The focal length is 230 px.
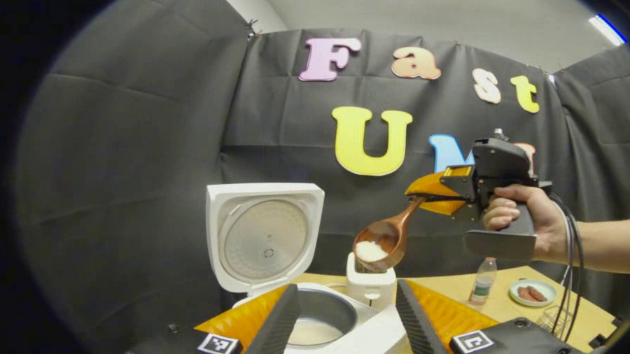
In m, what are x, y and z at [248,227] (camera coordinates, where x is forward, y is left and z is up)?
(0.397, 0.126, -0.105)

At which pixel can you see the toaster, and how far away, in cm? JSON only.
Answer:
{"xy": [371, 282], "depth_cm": 50.0}

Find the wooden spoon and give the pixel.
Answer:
(383, 238)

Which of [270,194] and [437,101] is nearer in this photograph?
[270,194]

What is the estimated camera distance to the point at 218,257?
359 mm

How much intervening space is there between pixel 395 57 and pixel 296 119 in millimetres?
621

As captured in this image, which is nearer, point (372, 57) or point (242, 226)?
point (242, 226)

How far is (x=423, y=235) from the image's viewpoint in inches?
33.66

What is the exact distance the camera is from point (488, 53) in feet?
2.619

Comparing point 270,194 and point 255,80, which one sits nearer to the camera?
point 270,194

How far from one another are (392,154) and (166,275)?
1.075 m

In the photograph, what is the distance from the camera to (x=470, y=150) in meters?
0.847

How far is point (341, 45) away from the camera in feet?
3.210

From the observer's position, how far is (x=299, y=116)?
3.203 ft

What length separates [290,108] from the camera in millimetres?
985

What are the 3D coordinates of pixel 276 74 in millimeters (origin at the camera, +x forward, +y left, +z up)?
(1013, 209, 588)

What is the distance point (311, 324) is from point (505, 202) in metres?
0.547

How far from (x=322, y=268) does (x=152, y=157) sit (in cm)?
86.7

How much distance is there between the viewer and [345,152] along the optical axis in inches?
36.78
